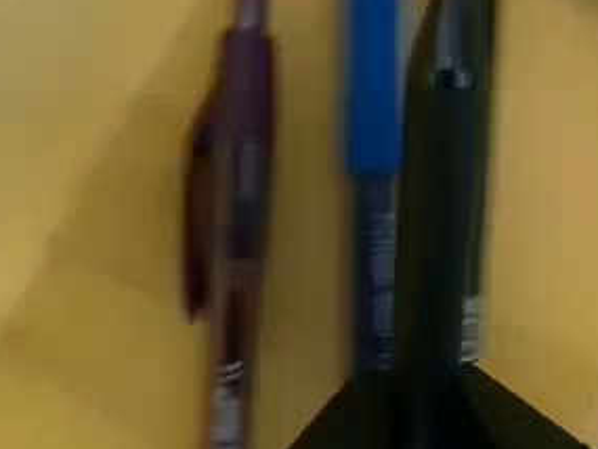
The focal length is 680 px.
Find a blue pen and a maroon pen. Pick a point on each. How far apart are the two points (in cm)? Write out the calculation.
Blue pen: at (372, 139), depth ≈ 11.2 cm
Maroon pen: at (231, 204), depth ≈ 11.2 cm
Offset across the image ≈ 2.5 cm
Depth offset = 11.2 − 11.2 = 0.0 cm
Straight-line distance = √(offset across the image² + depth offset²) = √(2.5² + 0.0²) = 2.5 cm
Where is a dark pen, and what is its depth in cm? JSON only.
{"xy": [443, 139], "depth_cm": 9.5}
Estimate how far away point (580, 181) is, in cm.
13.0
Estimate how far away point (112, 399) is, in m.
0.126
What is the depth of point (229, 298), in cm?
11.5
